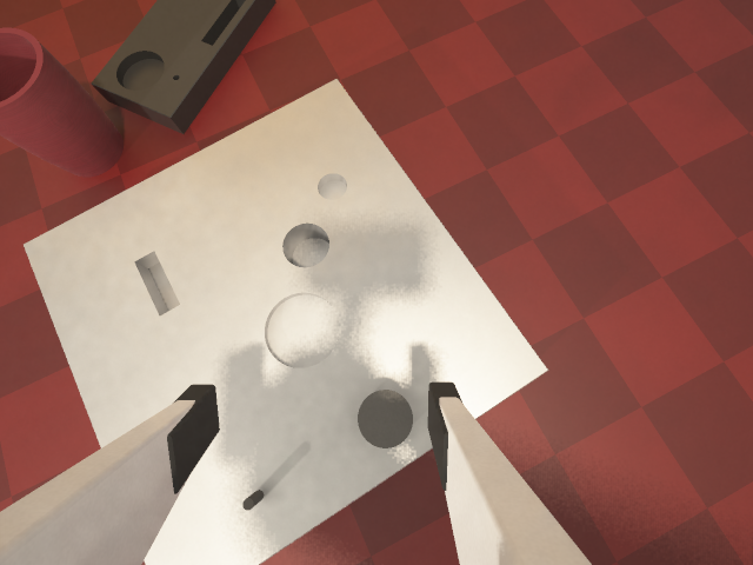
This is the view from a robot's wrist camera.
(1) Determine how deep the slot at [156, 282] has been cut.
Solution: 0.012 m
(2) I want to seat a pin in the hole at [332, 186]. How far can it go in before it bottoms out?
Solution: 0.007 m
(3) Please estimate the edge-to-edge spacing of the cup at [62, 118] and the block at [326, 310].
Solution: 0.050 m
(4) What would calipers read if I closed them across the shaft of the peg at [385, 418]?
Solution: 0.023 m
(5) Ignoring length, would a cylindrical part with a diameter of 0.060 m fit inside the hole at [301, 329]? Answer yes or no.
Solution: no
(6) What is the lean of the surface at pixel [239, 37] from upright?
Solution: 0°
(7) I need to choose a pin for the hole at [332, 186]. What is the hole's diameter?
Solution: 0.017 m
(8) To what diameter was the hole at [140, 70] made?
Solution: 0.034 m
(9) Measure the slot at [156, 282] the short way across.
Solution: 0.012 m
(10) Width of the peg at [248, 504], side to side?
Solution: 0.005 m
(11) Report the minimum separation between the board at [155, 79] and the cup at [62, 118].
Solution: 0.014 m
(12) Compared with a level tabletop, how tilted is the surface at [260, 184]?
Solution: 0°
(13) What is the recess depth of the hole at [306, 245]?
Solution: 0.021 m
